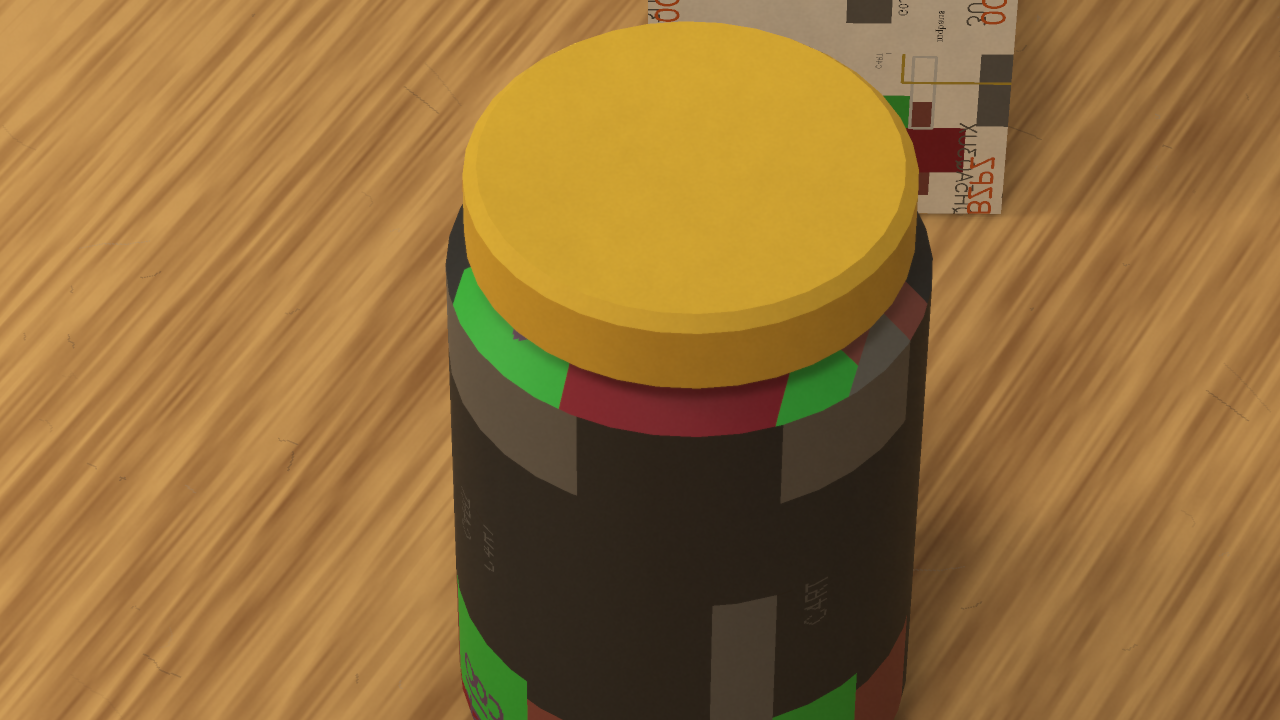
> From where this photo was taken, how far away is point [20, 343], in centimetres?
83 cm
> Is it the jar at [687, 384] or point [318, 556] that's farther from the camera?
Point [318, 556]
> How far is it from point [668, 361] over to point [1211, 421], in centimetres?
17 cm
> Of point [1211, 421] and point [629, 358], which has the smaller depth?
Point [629, 358]
> Give me the depth of point [777, 597]. Use centimetres.
71 cm
> What's the camera depth reading for point [413, 607], in centimetres?
78 cm
> Checking: how far is point [668, 361] from my camera right now, in centimetres?
67 cm
